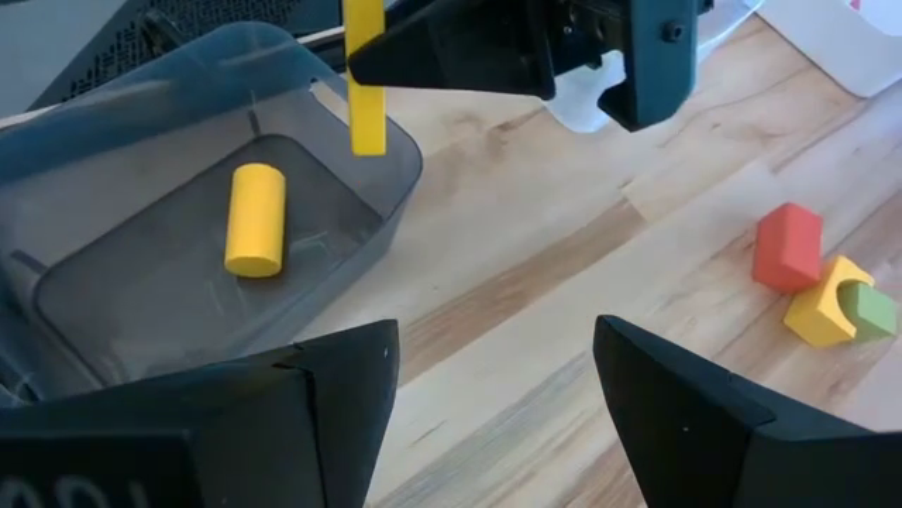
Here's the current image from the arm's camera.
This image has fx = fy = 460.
Which way should the end effector shift to line up with the yellow block at <815, 318>, left or right?
right
Should the hand be moved left or right to match up with the green block at <868, 308>?
right
Where does the yellow cylinder sit, left or right, with respect to the gripper?
left
how far ahead of the gripper tips is the yellow cylinder along its axis
(in m)
0.15 m
tcp to the yellow block at <815, 318> along the approach axis, how far
(in m)
0.19 m
